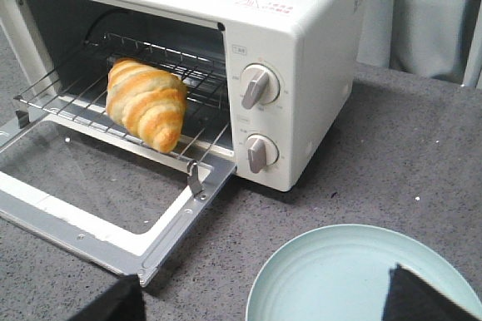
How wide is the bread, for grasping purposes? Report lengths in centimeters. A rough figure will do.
About 8cm.
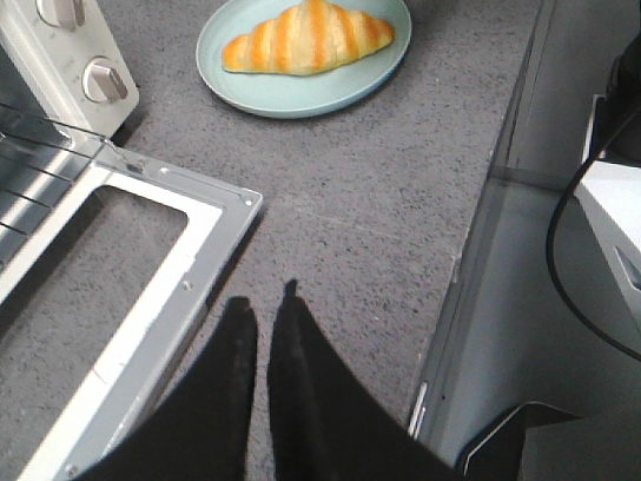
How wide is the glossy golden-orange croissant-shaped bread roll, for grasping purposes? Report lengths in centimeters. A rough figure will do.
About 6cm.
